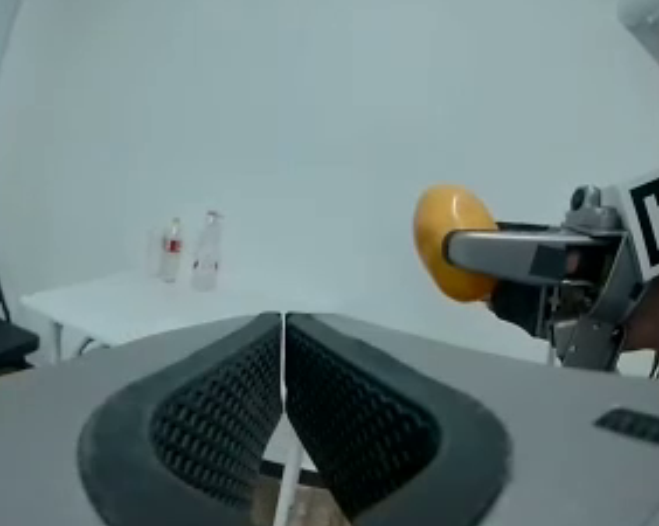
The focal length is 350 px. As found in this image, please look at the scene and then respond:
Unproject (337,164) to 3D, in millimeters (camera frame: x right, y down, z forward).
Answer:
(35, -355, 1266)

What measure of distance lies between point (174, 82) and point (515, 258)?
1.495 metres

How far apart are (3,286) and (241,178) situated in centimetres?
137.8

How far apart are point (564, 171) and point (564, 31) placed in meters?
0.594

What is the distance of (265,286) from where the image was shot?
135.2 cm

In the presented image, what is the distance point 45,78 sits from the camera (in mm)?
1296

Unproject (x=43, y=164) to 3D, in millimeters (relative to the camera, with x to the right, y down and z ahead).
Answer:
(-1400, -388, 1355)

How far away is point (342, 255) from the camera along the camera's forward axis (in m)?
1.315

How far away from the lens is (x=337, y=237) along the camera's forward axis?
1305 millimetres

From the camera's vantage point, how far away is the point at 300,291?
52.95 inches

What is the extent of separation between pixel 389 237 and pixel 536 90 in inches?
32.02

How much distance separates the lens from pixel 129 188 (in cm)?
133.3

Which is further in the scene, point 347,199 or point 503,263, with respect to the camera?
point 347,199

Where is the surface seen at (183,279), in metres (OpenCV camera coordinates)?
(-0.575, 0.086, 1.371)

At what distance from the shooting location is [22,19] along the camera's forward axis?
1033 millimetres

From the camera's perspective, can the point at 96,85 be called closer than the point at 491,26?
No

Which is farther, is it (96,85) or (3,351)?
(96,85)

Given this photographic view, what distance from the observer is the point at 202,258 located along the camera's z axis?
1.299 metres

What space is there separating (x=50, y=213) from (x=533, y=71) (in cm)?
222.8

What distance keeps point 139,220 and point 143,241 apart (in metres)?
0.091

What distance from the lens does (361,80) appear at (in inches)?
47.63
